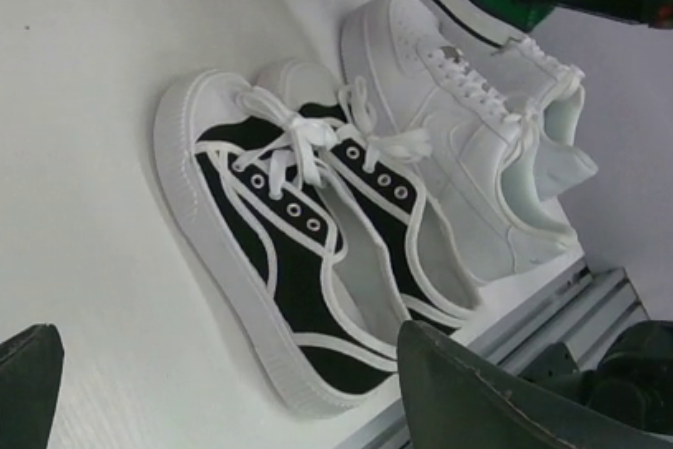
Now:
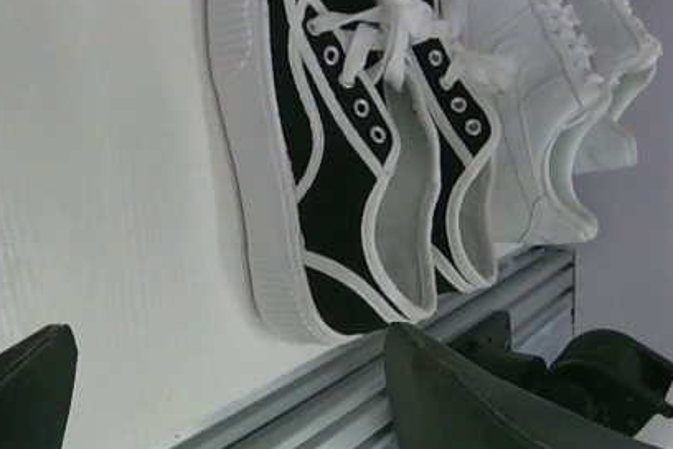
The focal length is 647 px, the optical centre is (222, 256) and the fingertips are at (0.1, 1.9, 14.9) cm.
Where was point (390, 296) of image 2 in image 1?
[371, 346]
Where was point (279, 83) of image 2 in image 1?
[226, 214]
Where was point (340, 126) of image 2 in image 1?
[281, 229]
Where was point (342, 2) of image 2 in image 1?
[256, 141]
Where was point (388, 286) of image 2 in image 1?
[366, 338]
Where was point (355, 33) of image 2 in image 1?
[271, 159]
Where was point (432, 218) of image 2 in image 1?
[393, 273]
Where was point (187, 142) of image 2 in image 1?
[175, 281]
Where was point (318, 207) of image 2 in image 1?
[288, 295]
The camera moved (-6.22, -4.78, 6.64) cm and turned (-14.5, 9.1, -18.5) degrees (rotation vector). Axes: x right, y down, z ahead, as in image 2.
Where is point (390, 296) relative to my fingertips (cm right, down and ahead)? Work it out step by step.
In image 1: (371, 346)
Lens distortion: small
With the camera's turn undone = (371, 346) rotated by (14.5, -9.1, 18.5) degrees = (257, 209)
Parallax in x = 257 - 390 = -133 px
Pixels from centre = 257 - 222 = 35 px
Depth = (focal length * move right - pixels from centre * move ahead) / parallax = (647 * (-6.22) - 35 * 6.64) / (-133) = (-4024.34 - 232.4) / (-133) = -4256.74 / (-133) = 32.0 cm
Right of the camera = (x - centre x) * depth / focal length = (390 - 222) * 32.0 / 647 = 8.3 cm
Down from the camera = (y - centre y) * depth / focal length = (296 - 256) * 32.0 / 647 = 2.0 cm
From the fingertips = (right, down, depth) - fingertips = (8.3, 2.0, 32.0) - (0.1, 1.9, 14.9) = (8.2, 0.1, 17.1) cm
Between the fingers? no
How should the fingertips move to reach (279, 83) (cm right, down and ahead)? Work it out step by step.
In image 1: (226, 214)
Lens distortion: small
With the camera's turn undone = (226, 214) rotated by (14.5, -9.1, 18.5) degrees = (163, 31)
Parallax in x = 163 - 279 = -116 px
Pixels from centre = 163 - 222 = -59 px
Depth = (focal length * move right - pixels from centre * move ahead) / parallax = (647 * (-6.22) - (-59) * 6.64) / (-116) = (-4024.34 - (-391.76)) / (-116) = -3632.58 / (-116) = 31.3 cm
Right of the camera = (x - centre x) * depth / focal length = (279 - 222) * 31.3 / 647 = 2.8 cm
Down from the camera = (y - centre y) * depth / focal length = (83 - 256) * 31.3 / 647 = -8.4 cm
From the fingertips = (right, down, depth) - fingertips = (2.8, -8.4, 31.3) - (0.1, 1.9, 14.9) = (2.7, -10.3, 16.4) cm
Between the fingers? no
